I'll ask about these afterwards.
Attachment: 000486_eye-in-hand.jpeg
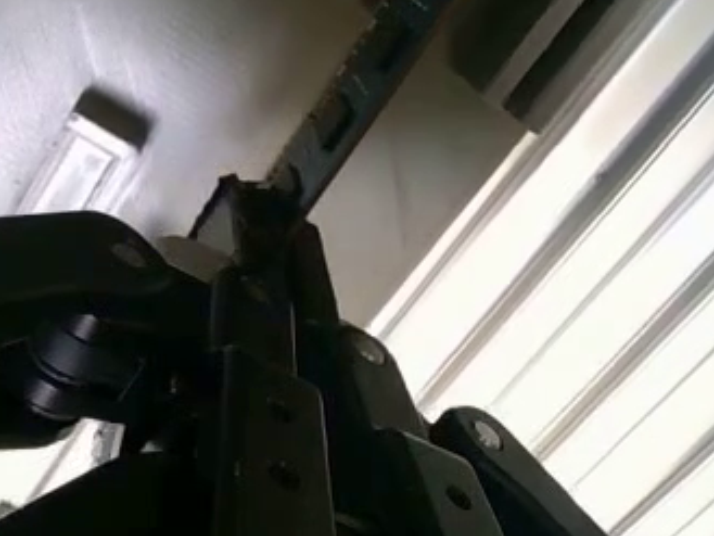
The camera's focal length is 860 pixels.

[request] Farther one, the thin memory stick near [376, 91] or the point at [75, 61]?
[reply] The point at [75, 61].
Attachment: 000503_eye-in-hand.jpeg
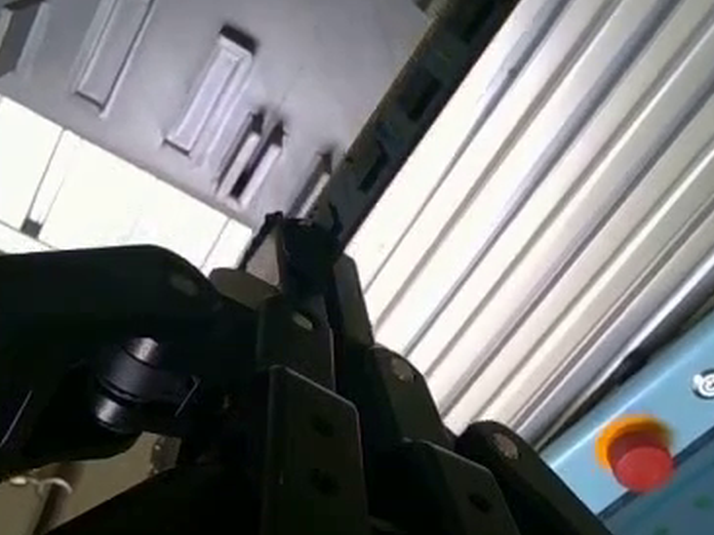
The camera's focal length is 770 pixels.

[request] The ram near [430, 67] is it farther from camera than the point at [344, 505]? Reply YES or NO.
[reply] YES.
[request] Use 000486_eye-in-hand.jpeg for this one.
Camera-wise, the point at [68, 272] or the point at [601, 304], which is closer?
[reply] The point at [68, 272].
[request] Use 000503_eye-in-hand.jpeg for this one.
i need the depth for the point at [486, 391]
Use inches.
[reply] 16.7 inches.
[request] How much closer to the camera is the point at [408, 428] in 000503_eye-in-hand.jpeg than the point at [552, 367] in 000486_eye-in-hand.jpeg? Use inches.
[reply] 5.3 inches.
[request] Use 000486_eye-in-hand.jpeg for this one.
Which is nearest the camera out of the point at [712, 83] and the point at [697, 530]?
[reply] The point at [712, 83].
